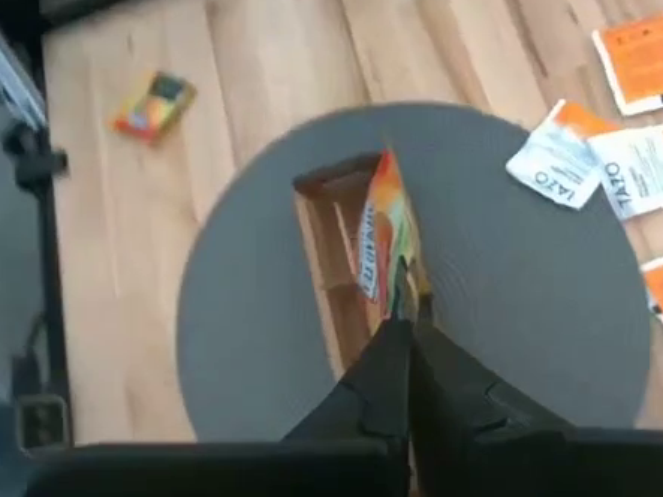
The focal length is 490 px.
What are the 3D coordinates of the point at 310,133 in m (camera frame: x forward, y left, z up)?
(0.441, 0.018, 0.103)

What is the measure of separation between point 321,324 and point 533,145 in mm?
221

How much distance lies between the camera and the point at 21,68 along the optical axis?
0.528 m

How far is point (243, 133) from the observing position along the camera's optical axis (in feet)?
1.521

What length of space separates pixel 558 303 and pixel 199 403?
29.8 cm

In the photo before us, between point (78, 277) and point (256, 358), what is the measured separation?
0.203 metres

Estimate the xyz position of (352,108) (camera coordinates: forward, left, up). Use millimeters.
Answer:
(436, -20, 125)

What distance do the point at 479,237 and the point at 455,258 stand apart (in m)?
0.025

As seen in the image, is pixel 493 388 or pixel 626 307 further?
pixel 626 307

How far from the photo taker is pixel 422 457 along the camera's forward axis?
3.24 inches

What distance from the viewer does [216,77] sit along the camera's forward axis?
1.605 ft

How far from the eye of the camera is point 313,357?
39.0 cm

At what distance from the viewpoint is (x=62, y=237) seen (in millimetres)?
492

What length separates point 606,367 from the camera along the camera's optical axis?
328 mm

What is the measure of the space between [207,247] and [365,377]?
1.267 ft

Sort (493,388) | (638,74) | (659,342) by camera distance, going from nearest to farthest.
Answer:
1. (493,388)
2. (659,342)
3. (638,74)

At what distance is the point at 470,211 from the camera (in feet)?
1.259

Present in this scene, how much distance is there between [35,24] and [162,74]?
17.7 centimetres

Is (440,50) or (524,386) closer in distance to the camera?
(524,386)

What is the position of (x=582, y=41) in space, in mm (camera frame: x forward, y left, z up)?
(395, -211, 174)

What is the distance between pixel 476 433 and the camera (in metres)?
0.059

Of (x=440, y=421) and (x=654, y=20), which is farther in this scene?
(x=654, y=20)

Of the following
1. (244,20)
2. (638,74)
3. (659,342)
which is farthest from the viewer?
(244,20)
